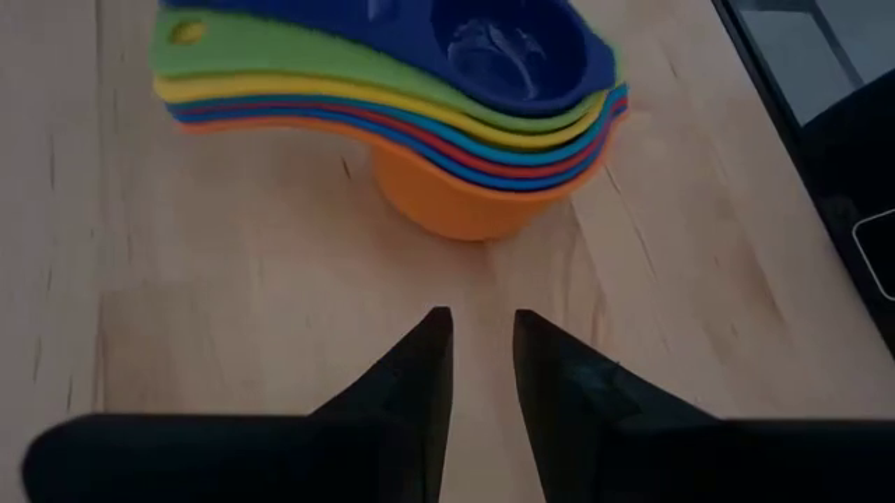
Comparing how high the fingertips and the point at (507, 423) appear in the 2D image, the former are higher.
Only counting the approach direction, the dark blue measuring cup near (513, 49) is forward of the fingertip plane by 6.3 centimeters.
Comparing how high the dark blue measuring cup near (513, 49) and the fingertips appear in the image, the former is higher.
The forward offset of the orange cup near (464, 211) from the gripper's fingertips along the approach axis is 5.5 centimeters.
